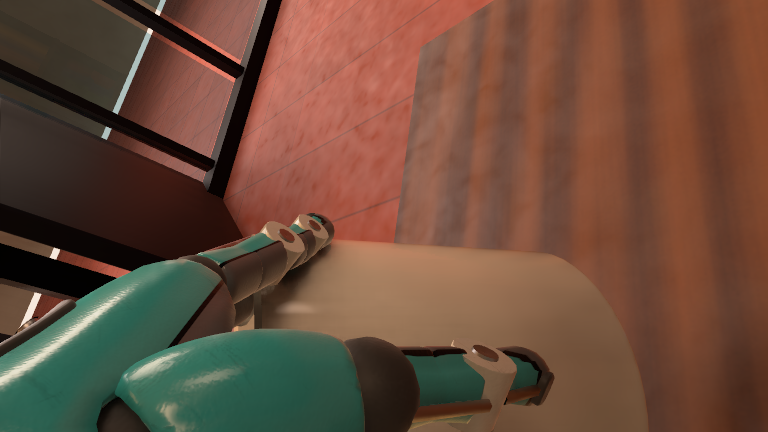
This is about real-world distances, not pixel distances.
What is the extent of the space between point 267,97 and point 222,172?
370 mm

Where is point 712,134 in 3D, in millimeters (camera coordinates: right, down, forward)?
(162, -40, 257)

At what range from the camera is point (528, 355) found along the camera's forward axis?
9.4 centimetres

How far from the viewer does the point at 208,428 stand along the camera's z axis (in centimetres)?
5.2

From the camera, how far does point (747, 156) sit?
0.790 ft

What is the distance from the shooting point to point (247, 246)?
0.344ft

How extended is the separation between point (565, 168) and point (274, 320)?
0.816ft

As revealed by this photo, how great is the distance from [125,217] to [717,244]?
1.434 meters

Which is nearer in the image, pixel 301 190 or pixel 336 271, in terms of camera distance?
pixel 336 271

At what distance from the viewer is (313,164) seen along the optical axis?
163.8 centimetres

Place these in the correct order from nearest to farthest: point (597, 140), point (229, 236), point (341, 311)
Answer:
point (341, 311) → point (597, 140) → point (229, 236)

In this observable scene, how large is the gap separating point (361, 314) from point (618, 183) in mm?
216

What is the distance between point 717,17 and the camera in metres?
0.279

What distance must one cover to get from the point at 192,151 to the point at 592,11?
2002 millimetres

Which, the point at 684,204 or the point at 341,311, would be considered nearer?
the point at 341,311

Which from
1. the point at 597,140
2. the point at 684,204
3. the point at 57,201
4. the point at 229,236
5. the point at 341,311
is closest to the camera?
the point at 341,311

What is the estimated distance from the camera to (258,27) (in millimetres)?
2481

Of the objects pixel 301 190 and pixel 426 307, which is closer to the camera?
pixel 426 307

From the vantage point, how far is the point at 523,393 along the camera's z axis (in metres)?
0.087

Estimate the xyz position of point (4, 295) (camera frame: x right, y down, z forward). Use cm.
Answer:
(-375.7, 78.7, 516.1)

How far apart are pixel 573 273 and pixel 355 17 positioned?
1.831m

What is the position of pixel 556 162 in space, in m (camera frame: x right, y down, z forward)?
(0.107, -0.033, 0.323)

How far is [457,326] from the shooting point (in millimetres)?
126
